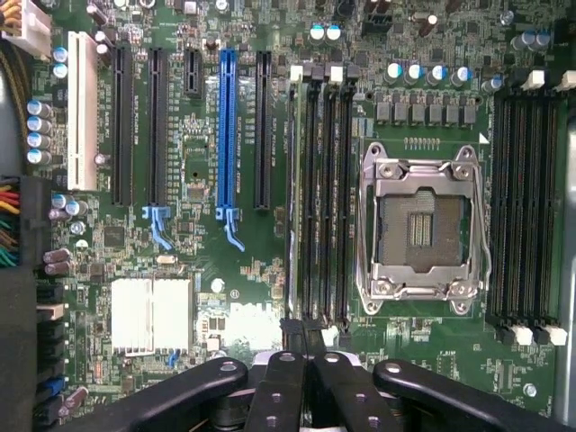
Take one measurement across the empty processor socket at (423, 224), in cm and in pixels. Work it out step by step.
Physical size ≈ 8.3 cm
Edge pixels: (423, 160), (423, 300)
Apparent size = 300 - 160 = 140 px
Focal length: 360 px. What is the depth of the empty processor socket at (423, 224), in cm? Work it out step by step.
Distance = focal length · physical size / apparent size = 360 · 8.3 / 140 = 21.3 cm
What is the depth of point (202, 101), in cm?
20.8
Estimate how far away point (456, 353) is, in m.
0.218
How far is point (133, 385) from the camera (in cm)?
21.2
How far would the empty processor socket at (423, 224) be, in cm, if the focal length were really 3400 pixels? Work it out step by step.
Distance = focal length · physical size / apparent size = 3400 · 8.3 / 140 = 201.6 cm
